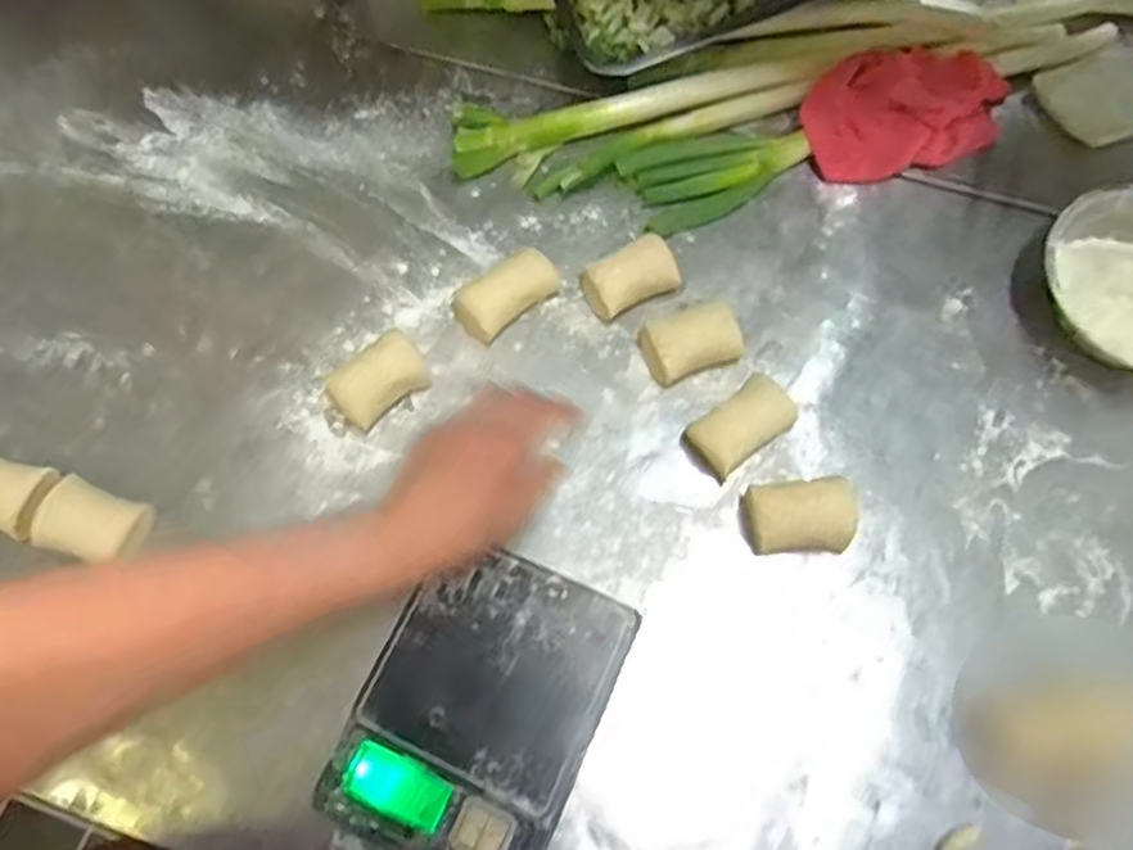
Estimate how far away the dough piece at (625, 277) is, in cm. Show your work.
Endpoints: (584, 297), (674, 254)
Physical size: about 8.2 cm
Apparent size = sqrt((674 - 584)^2 + (297 - 254)^2) = 100 px
Focal length: about 800 px
Distance from the camera = focal length * physical size / apparent size = 800 * 8.2 / 100 = 65.6 cm
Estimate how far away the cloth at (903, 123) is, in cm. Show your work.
Endpoints: (802, 131), (1008, 83)
Physical size: about 18.8 cm
Apparent size = sqrt((1008 - 802)^2 + (131 - 83)^2) = 212 px
Distance from the camera = focal length * physical size / apparent size = 800 * 18.8 / 212 = 70.9 cm
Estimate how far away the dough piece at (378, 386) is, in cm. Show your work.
Endpoints: (336, 410), (418, 350)
Physical size: about 8.0 cm
Apparent size = sqrt((418 - 336)^2 + (410 - 350)^2) = 102 px
Distance from the camera = focal length * physical size / apparent size = 800 * 8.0 / 102 = 62.7 cm
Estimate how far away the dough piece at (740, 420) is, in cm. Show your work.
Endpoints: (699, 459), (785, 390)
Physical size: about 8.5 cm
Apparent size = sqrt((785 - 699)^2 + (459 - 390)^2) = 110 px
Distance from the camera = focal length * physical size / apparent size = 800 * 8.5 / 110 = 61.8 cm
